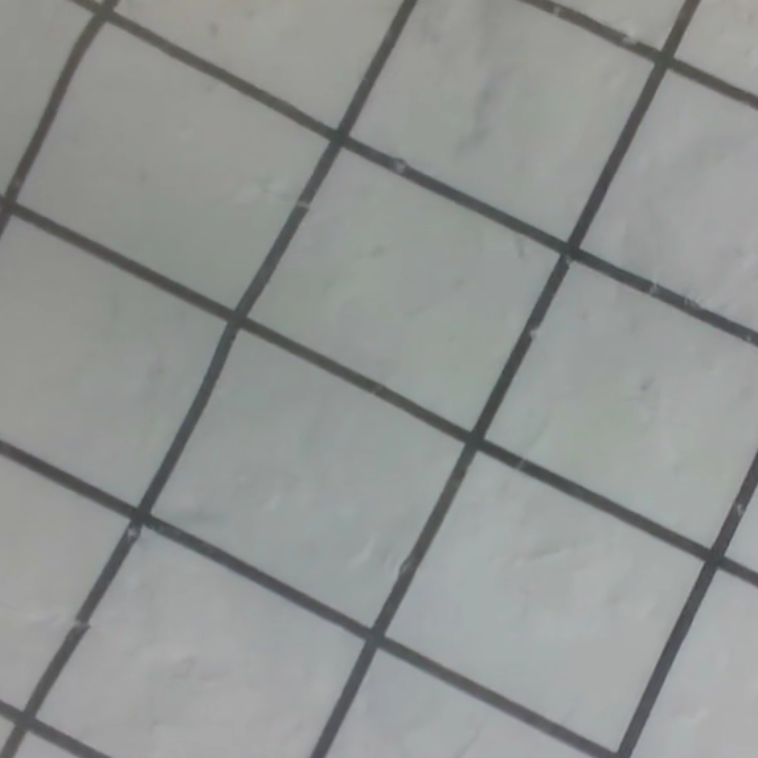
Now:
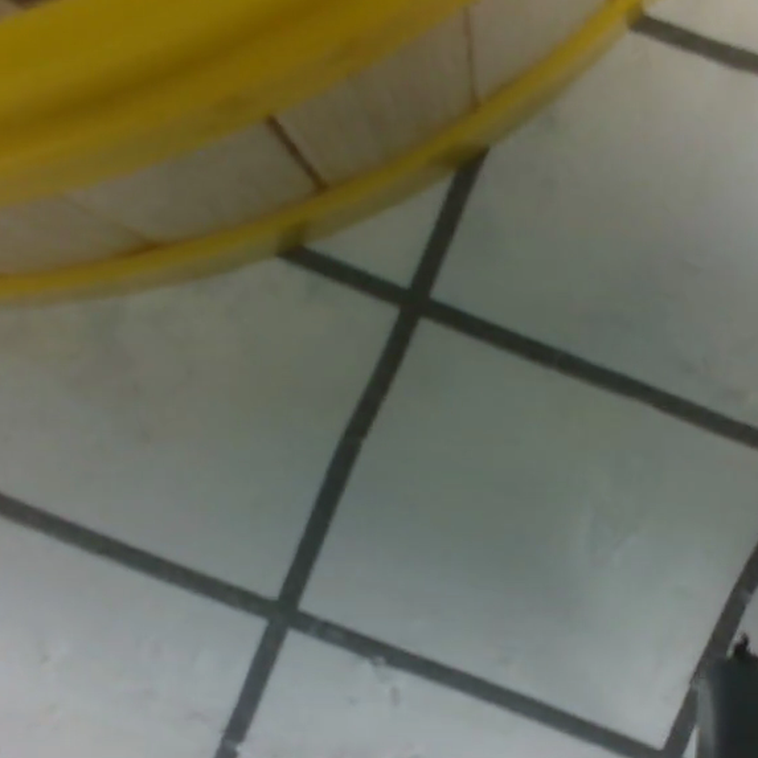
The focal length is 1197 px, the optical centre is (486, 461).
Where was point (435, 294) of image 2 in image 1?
out of view
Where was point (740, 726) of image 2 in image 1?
on the gripper
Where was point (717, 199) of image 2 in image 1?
out of view
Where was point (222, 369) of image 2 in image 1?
out of view
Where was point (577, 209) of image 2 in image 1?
out of view
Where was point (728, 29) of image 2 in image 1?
out of view
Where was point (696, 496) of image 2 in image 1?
out of view
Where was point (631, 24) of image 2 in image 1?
out of view
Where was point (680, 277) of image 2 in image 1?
out of view
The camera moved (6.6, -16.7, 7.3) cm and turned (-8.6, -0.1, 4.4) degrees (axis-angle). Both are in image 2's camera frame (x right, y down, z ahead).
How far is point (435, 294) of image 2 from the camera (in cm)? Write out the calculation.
Match in image 1: out of view, so can't triangulate
Estimated depth ≈ 14.2 cm
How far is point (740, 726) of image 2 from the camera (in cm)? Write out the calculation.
Match in image 1: it moves with the camera, so can't triangulate
Estimated depth ≈ 9.7 cm
